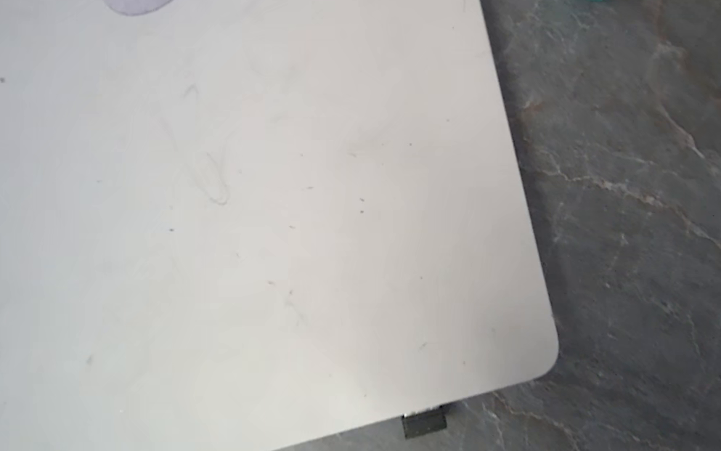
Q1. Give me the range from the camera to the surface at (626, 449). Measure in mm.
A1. 154

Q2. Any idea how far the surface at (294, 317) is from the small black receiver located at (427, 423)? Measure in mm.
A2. 55

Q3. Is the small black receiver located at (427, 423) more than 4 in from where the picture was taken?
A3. yes

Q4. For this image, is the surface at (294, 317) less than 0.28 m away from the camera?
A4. yes

